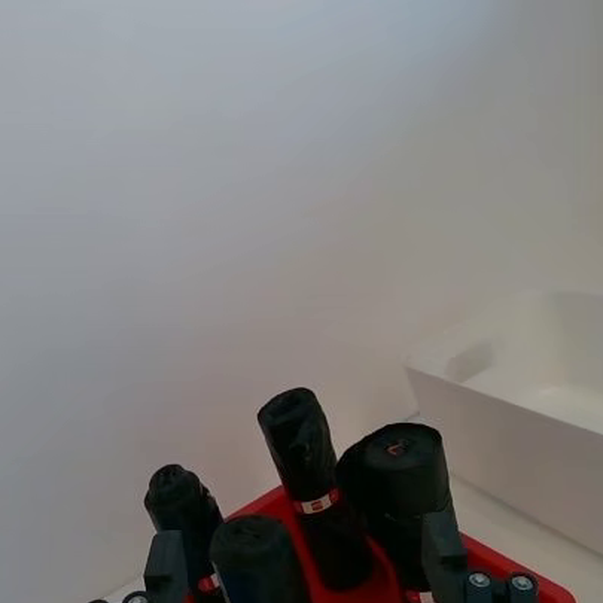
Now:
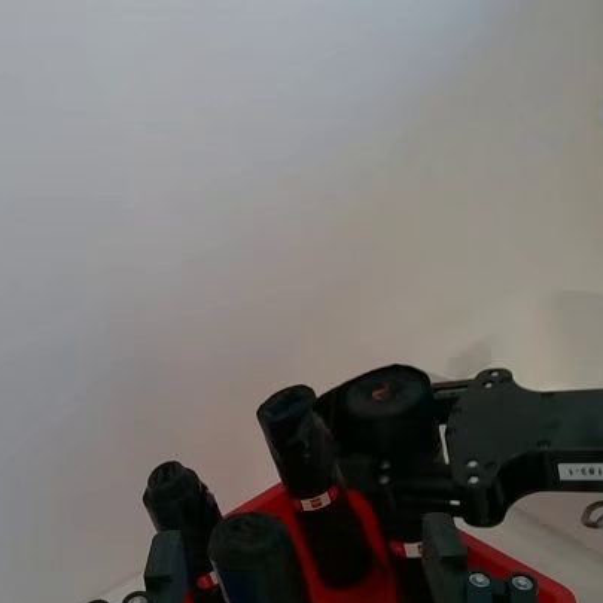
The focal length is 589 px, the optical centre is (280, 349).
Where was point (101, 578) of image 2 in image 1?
[104, 583]
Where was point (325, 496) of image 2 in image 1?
[325, 499]
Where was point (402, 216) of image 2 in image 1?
[402, 218]
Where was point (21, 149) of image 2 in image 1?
[22, 154]
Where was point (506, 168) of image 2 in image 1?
[506, 171]
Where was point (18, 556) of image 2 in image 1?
[20, 558]
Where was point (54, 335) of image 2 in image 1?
[55, 338]
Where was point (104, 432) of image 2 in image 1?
[106, 435]
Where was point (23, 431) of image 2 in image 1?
[24, 433]
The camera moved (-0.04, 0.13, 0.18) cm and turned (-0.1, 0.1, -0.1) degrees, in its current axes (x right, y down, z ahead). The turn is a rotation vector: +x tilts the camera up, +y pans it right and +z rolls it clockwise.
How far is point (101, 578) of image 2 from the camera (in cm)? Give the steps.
Match in image 1: (104, 583)
Lens distortion: small
Without the rotation = (104, 583) rotated by (0.1, -0.1, 0.1) degrees = (103, 582)
Disparity in y = 582 - 578 = 4 px, too small to triangulate
Estimated depth ≈ 52.5 cm
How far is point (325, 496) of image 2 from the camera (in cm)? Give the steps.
Match in image 1: (325, 499)
Lens distortion: small
Without the rotation = (325, 499) rotated by (0.1, -0.1, 0.1) degrees = (324, 498)
Disparity in y = 498 - 496 = 2 px, too small to triangulate
Estimated depth ≈ 41.7 cm
